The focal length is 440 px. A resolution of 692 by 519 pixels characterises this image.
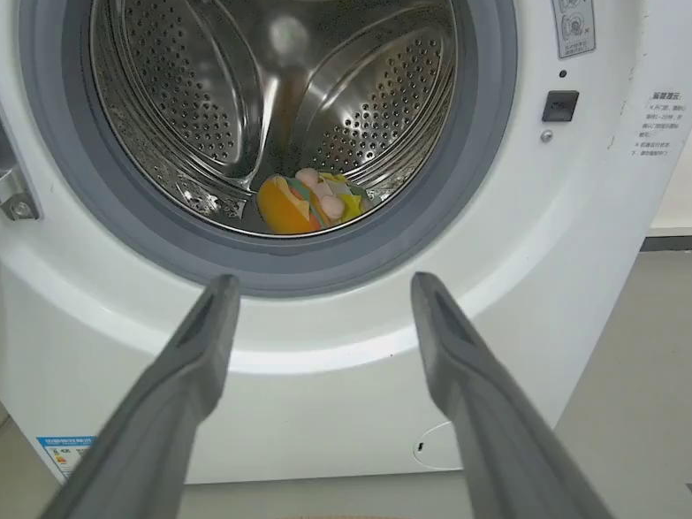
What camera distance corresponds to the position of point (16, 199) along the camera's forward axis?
31.9cm

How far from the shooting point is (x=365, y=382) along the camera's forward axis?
0.438 metres

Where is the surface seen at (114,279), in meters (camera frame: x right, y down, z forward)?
(-0.205, 0.018, 0.373)

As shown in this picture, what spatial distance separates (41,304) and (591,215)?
18.20 inches

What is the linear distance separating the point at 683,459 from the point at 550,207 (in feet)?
1.660

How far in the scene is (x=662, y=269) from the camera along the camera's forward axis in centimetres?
95.8

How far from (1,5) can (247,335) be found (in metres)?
0.310

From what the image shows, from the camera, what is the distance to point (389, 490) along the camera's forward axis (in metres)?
0.556

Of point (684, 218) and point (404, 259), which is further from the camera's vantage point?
point (684, 218)

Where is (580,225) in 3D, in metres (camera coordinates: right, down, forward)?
(0.188, -0.028, 0.350)

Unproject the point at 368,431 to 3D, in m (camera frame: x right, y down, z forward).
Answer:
(0.024, 0.195, 0.489)

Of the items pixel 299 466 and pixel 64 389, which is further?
pixel 299 466

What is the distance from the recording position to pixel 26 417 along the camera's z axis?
1.437 ft

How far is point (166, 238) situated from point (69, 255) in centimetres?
8.4

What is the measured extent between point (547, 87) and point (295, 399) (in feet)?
1.183

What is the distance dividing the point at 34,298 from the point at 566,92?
17.73 inches

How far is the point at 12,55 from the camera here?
0.888ft

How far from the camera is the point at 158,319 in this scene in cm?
40.1

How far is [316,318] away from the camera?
414mm

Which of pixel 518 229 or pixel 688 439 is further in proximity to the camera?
pixel 688 439

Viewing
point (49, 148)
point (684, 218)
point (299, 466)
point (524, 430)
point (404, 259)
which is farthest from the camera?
point (684, 218)

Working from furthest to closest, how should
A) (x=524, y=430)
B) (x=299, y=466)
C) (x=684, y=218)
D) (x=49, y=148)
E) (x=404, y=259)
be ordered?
(x=684, y=218)
(x=299, y=466)
(x=404, y=259)
(x=49, y=148)
(x=524, y=430)

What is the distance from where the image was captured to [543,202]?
358 millimetres
